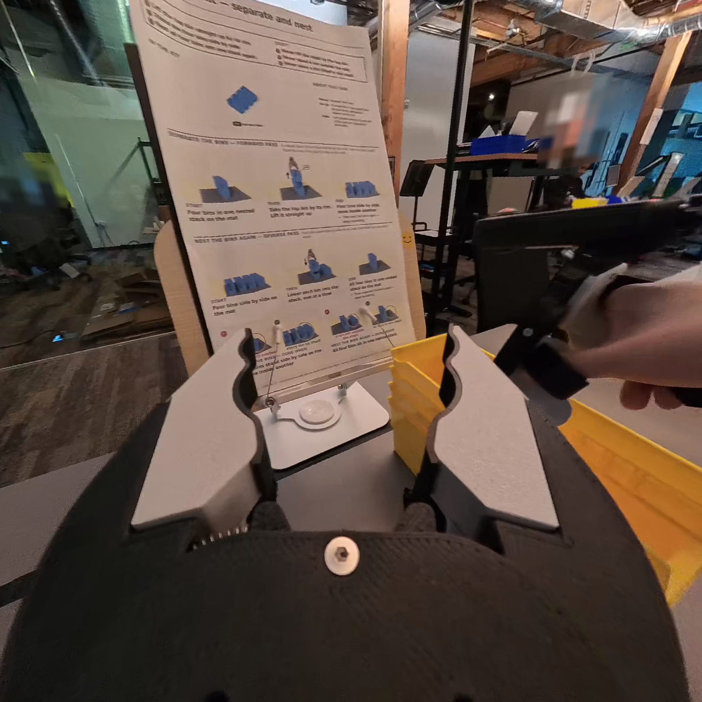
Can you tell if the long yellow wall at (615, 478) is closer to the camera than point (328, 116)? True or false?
true

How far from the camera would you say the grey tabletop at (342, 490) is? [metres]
The camera is 0.406 metres from the grey tabletop at (342, 490).

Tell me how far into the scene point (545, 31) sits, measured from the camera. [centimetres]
Somewhere near 429.1 centimetres.

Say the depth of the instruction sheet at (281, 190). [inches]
It's 13.9 inches away.

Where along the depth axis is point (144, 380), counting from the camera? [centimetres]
Somewhere near 189.4 centimetres.

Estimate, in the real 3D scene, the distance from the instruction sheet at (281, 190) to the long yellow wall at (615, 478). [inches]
I get 17.8 inches.

